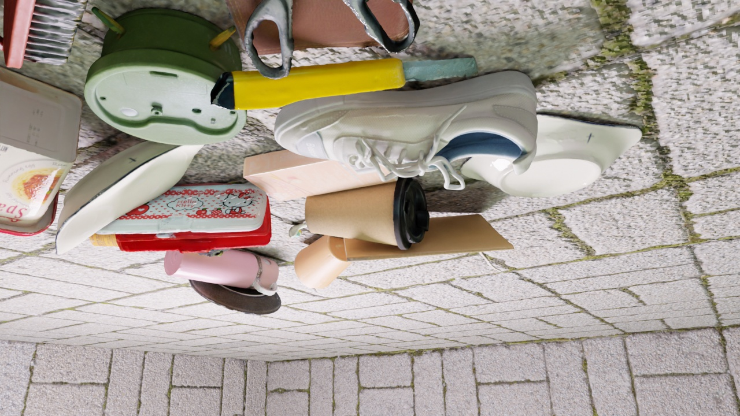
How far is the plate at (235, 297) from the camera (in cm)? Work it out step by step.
Edge pixels: (191, 286), (280, 299)
Real size across the line of sight ≈ 17.0 cm
Size in the image = √((280 − 191)² + (299 − 286)²) = 90 px
Focal length ≈ 530 px
Distance = focal length × real size / size in the image = 530 × 17.0 / 90 = 100.1 cm
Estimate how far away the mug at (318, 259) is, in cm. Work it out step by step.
Edge pixels: (297, 276), (344, 245)
Real size across the line of sight ≈ 9.4 cm
Size in the image = √((344 − 297)² + (276 − 245)²) = 56 px
Distance = focal length × real size / size in the image = 530 × 9.4 / 56 = 89.0 cm
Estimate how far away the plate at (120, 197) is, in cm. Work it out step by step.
Edge pixels: (56, 234), (202, 146)
Real size across the line of sight ≈ 17.5 cm
Size in the image = √((202 − 56)² + (234 − 146)²) = 170 px
Distance = focal length × real size / size in the image = 530 × 17.5 / 170 = 54.6 cm
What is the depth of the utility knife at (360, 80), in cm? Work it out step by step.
Edge pixels: (211, 94), (477, 70)
Real size across the line of sight ≈ 20.5 cm
Size in the image = √((477 − 211)² + (94 − 70)²) = 267 px
Distance = focal length × real size / size in the image = 530 × 20.5 / 267 = 40.7 cm
